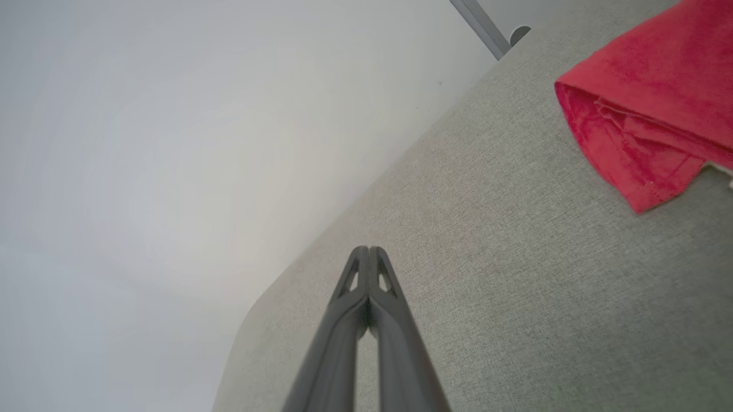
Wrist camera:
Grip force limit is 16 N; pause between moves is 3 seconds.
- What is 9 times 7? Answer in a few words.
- It is 63
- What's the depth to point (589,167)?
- 18.0 cm
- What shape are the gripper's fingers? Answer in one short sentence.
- They are long and narrow, tapering toward the tips.
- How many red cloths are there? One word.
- One
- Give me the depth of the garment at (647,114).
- 14.3 cm
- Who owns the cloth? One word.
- Unknown
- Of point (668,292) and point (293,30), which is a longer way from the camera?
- point (293,30)
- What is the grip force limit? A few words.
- 16 N
